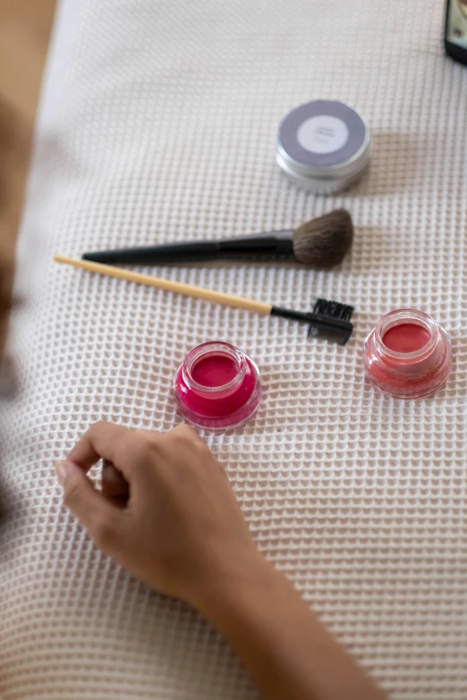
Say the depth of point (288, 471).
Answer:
528 millimeters
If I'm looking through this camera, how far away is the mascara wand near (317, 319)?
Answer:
563 millimeters
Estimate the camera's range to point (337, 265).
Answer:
582 millimeters
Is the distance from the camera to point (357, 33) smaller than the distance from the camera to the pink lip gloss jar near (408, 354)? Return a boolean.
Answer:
false
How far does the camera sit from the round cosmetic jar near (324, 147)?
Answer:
607 millimeters
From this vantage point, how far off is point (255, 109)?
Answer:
634 millimeters
